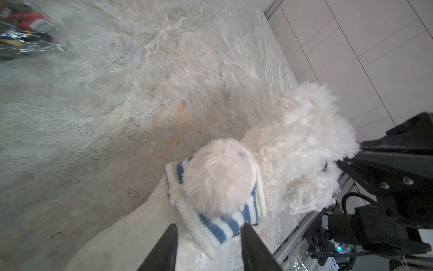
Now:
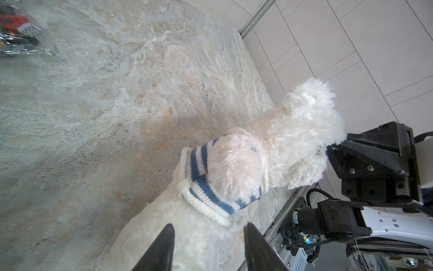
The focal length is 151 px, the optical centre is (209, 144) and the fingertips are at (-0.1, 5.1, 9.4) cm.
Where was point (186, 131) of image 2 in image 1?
[200, 124]
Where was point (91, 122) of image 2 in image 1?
[103, 117]
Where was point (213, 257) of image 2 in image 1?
[227, 260]
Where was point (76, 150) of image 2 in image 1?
[88, 145]
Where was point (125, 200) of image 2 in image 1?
[135, 197]
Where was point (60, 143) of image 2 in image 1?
[73, 139]
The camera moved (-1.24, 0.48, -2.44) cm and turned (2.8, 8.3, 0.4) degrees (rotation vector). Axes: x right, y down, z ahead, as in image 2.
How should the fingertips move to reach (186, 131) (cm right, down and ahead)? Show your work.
Match in image 1: (200, 124)
Lens distortion: small
With the camera's turn undone = (200, 124) rotated by (-2.8, -8.3, -0.4) degrees = (178, 131)
Parallax in x = 178 - 186 = -8 px, too small to triangulate
Estimated depth ≈ 32.5 cm
Right of the camera ≈ -4.9 cm
Down from the camera ≈ -2.6 cm
Offset = (right, down, depth) - fingertips = (-4.9, -2.6, 32.5) - (-0.1, 5.1, 9.4) = (-4.8, -7.7, 23.1) cm
Is that point where the fingertips would close? no
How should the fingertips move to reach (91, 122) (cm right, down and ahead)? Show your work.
Match in image 1: (103, 117)
Lens distortion: small
With the camera's turn undone = (103, 117) rotated by (-2.8, -8.3, -0.4) degrees = (67, 123)
Parallax in x = 67 - 91 = -24 px
Pixels from centre = 67 - 209 = -142 px
Depth = (focal length · move right - pixels from centre · move ahead) / parallax = (151 · (-1.24) - (-142) · (-2.44)) / (-24) = (-187.24 - 346.48) / (-24) = -533.72 / (-24) = 22.2 cm
Right of the camera = (x - centre x) · depth / focal length = (91 - 209) · 22.2 / 151 = -17.3 cm
Down from the camera = (y - centre y) · depth / focal length = (122 - 144) · 22.2 / 151 = -3.2 cm
Offset = (right, down, depth) - fingertips = (-17.3, -3.2, 22.2) - (-0.1, 5.1, 9.4) = (-17.2, -8.3, 12.8) cm
Is that point where the fingertips would close? no
